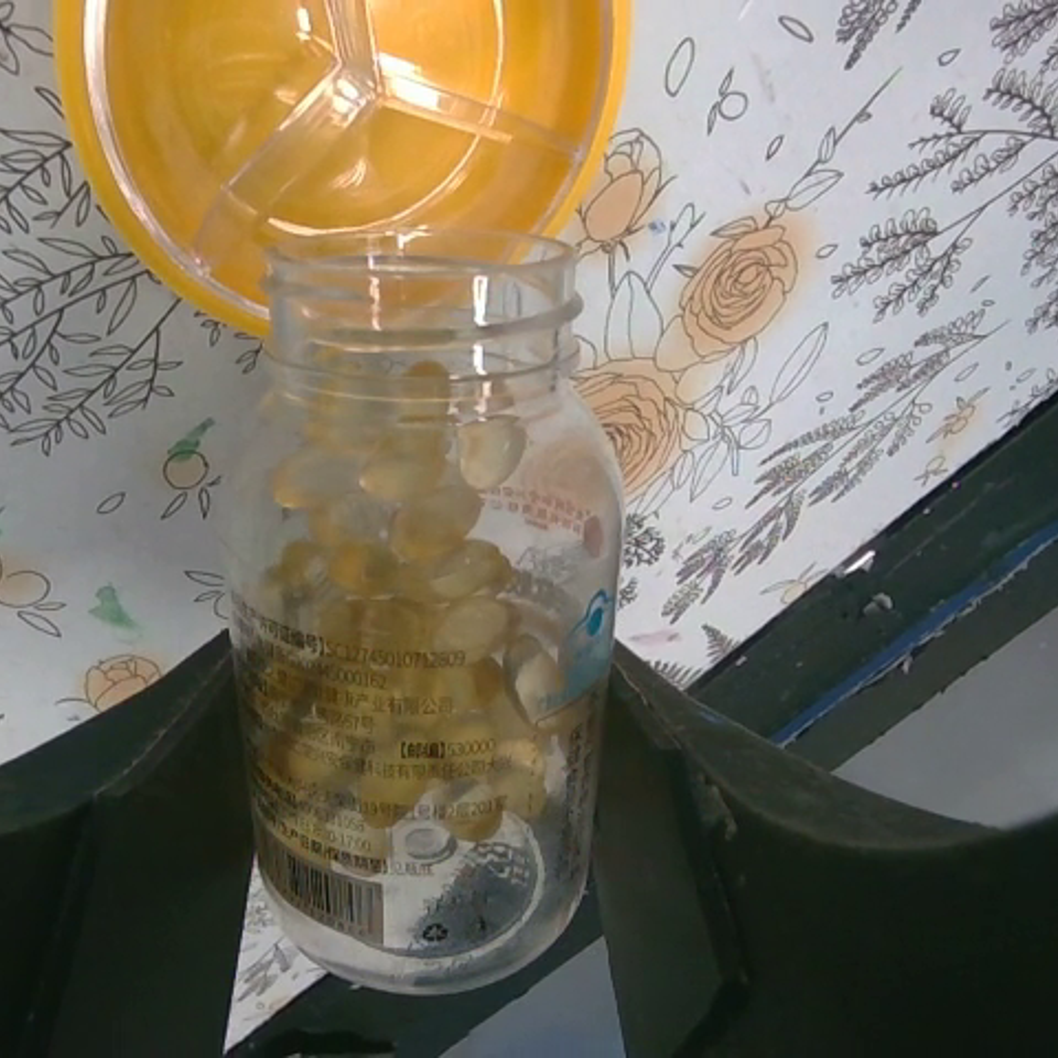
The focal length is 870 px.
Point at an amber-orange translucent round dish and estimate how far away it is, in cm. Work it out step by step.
Pixel: (241, 126)
Endpoints: (84, 166), (594, 166)
Apparent size = 594 - 84 = 510 px
Real size ≈ 7.0 cm
Distance from the camera = focal length · real size / apparent size = 870 · 7.0 / 510 = 11.9 cm
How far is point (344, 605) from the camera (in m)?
0.097
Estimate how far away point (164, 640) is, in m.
0.182
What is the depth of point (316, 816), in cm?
10.5
